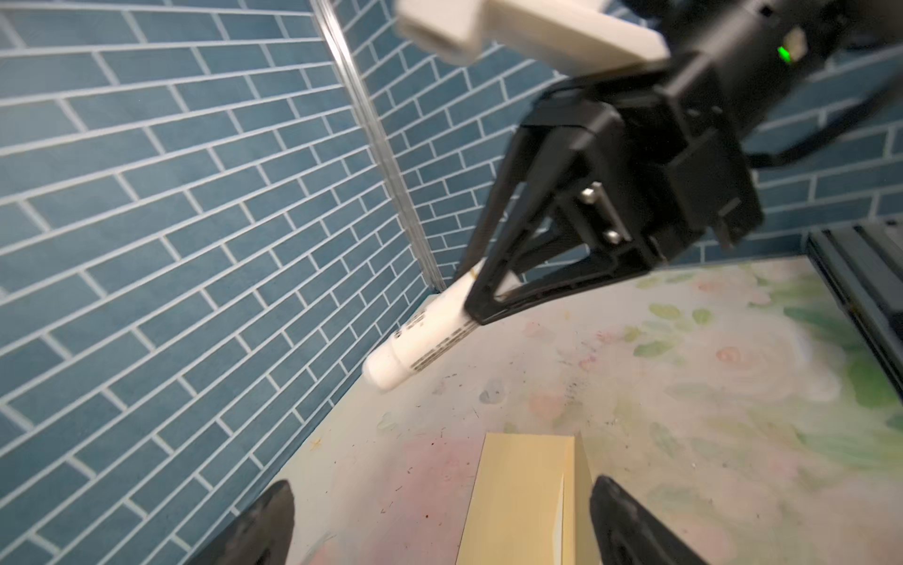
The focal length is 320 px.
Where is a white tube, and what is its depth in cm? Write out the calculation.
Location: (443, 324)
Edges: (417, 313), (448, 349)
Size in pixels = √((448 - 417)² + (349 - 313)²) = 48 px
Actual size ≈ 2.4 cm
Depth = focal length · actual size / size in pixels = 320 · 2.4 / 48 = 16.0 cm
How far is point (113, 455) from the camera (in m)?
0.400
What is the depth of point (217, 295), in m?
0.496
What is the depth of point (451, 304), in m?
0.158
